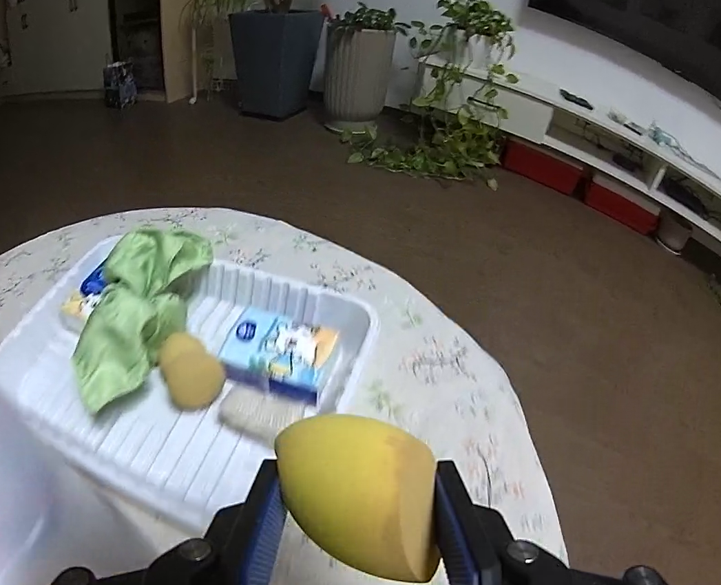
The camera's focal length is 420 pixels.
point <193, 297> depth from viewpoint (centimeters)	34
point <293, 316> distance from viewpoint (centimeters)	33
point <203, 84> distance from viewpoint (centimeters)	209
